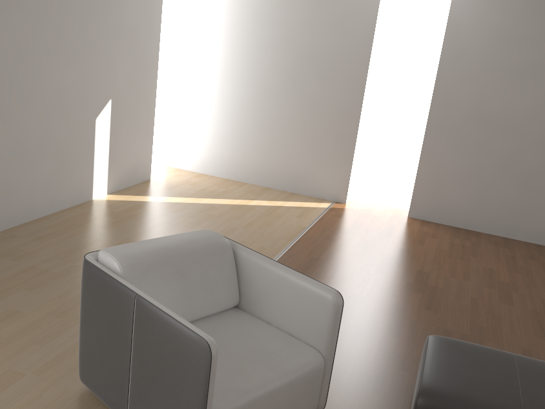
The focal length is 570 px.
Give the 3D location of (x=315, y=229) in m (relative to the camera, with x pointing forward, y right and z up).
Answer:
(5.45, 0.41, -0.23)

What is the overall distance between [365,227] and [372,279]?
1358 mm

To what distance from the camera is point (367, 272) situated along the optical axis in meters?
4.53

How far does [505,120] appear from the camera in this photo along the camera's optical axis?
5747 mm

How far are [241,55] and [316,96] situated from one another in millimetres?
985

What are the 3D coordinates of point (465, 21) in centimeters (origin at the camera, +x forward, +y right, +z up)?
(566, 192, 181)

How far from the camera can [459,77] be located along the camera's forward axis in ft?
19.0

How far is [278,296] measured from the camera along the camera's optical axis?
2679 mm

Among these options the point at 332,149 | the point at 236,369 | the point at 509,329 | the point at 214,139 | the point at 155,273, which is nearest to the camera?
the point at 236,369

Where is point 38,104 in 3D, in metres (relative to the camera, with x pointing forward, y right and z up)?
(4.51, -1.83, 0.78)

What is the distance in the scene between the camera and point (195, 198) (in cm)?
594

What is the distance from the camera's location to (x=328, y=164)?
6.45 meters

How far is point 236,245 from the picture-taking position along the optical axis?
9.42ft

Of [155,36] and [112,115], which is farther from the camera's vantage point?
[155,36]

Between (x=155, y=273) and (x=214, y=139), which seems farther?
(x=214, y=139)

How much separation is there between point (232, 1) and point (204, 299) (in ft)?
15.1

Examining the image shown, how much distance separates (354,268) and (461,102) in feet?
7.78

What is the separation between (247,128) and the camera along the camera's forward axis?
21.9 ft

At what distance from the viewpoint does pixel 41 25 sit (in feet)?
14.3

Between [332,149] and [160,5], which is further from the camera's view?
[332,149]

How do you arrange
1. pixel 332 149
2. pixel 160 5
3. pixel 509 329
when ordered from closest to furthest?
pixel 509 329 → pixel 160 5 → pixel 332 149

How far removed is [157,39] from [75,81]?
53.3 inches

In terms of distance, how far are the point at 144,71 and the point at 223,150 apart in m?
1.41
